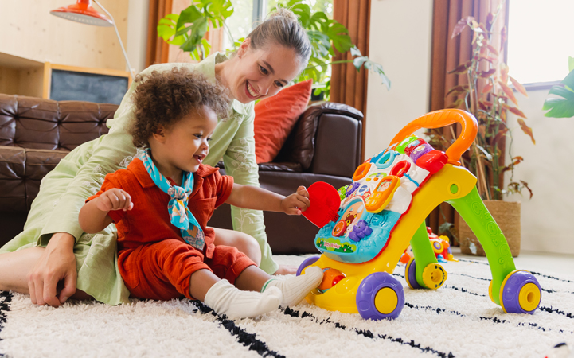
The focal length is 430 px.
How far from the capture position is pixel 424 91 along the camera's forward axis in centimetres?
266

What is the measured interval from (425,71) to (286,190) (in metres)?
1.34

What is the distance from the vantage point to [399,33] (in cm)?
276

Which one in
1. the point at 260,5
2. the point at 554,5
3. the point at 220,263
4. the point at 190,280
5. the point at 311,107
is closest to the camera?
the point at 190,280

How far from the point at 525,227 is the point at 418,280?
1.69 metres

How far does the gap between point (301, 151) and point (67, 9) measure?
156 centimetres

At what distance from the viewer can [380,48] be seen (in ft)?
9.32

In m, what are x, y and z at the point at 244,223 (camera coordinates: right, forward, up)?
(-0.13, 1.30, -0.13)

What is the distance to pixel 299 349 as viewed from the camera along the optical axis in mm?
616

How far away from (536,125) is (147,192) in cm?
232

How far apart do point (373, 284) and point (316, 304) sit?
0.54 feet

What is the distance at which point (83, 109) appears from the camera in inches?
92.7

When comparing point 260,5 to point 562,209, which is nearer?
point 562,209

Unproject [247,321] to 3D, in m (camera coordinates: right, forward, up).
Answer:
(-0.07, 0.74, -0.25)

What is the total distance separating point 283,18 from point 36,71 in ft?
10.3

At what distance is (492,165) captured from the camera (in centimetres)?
233

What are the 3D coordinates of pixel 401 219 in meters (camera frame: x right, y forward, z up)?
(0.23, 0.86, -0.08)

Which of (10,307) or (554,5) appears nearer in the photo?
(10,307)

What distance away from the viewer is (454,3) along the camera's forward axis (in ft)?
8.45

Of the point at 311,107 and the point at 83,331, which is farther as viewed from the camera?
the point at 311,107

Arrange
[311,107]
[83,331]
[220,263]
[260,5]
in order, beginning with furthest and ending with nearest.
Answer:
[260,5]
[311,107]
[220,263]
[83,331]

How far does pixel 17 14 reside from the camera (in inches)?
133

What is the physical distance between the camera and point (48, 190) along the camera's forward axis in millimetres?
1095
